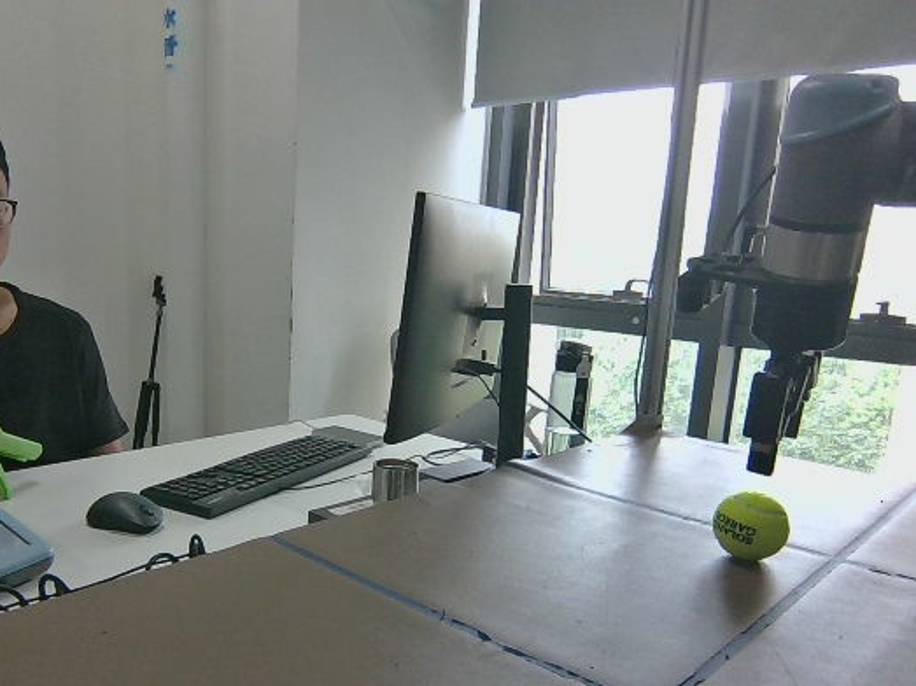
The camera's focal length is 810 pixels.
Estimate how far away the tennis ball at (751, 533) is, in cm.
77.4
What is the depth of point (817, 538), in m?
0.866
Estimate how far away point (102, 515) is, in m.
1.048
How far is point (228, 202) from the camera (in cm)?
246.8
